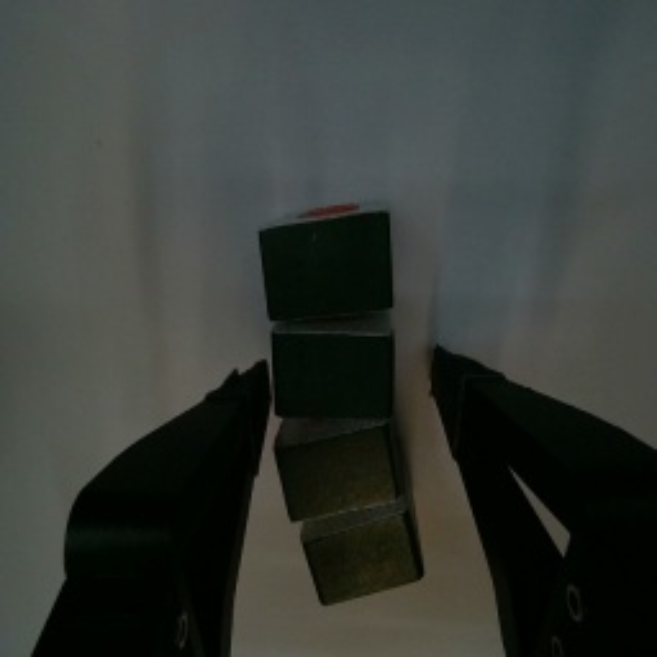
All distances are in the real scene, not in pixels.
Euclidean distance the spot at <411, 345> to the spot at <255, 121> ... 8 cm.
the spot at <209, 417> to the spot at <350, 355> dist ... 4 cm.
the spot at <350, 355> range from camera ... 11 cm.
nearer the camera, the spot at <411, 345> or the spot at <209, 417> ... The spot at <209, 417>.
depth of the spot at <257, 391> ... 13 cm.
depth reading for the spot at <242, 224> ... 14 cm.
